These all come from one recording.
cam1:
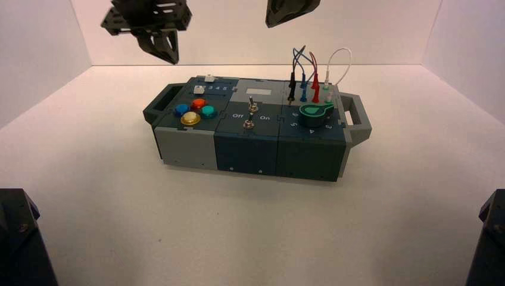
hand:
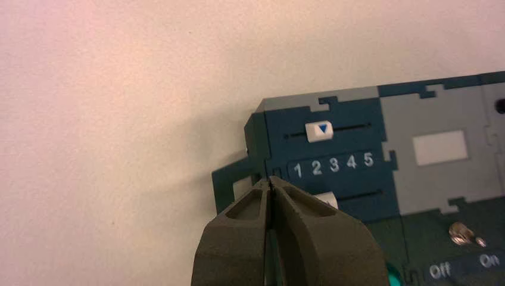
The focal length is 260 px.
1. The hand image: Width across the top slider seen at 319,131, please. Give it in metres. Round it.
0.02
